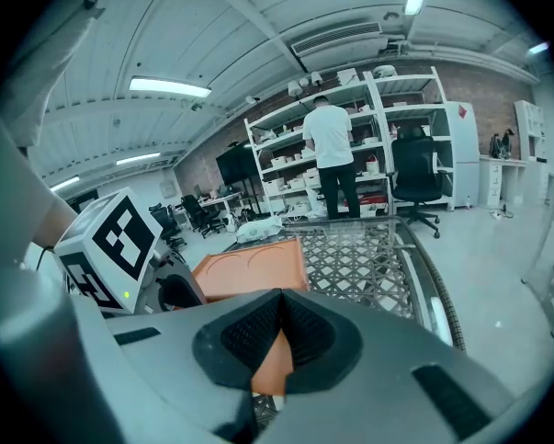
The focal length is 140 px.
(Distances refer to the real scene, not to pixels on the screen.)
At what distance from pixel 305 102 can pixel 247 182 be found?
2.229m

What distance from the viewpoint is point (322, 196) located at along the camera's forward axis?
1.937 metres

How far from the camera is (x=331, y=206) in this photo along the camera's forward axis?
1.556 m

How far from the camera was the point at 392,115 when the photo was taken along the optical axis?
52.32 inches

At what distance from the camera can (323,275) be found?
0.294 m

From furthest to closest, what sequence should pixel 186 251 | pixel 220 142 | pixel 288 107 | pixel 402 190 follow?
pixel 220 142 > pixel 186 251 > pixel 288 107 > pixel 402 190

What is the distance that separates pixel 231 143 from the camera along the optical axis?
2767 mm

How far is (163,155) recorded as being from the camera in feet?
13.534

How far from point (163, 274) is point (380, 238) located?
0.482 metres

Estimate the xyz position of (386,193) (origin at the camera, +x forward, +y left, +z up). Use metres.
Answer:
(1.839, -1.719, 0.452)

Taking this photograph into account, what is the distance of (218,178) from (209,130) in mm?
1459

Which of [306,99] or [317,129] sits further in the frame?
[306,99]

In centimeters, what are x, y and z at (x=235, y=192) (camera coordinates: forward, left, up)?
(379.0, 115.7, 82.3)

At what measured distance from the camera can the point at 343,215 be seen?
2184 millimetres

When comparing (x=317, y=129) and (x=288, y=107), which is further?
(x=288, y=107)

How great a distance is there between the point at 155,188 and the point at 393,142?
7.334 metres

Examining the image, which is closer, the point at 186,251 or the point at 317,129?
the point at 317,129

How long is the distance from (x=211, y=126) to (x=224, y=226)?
3.051 meters

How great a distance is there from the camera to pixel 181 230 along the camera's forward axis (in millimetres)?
5189

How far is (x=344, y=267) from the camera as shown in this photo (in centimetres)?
29.6

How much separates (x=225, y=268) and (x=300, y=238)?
28.7cm

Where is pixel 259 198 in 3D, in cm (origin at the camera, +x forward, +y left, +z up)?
(346.0, 43.8, 60.0)

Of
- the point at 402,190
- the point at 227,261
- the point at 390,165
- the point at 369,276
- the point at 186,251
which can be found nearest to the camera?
the point at 369,276
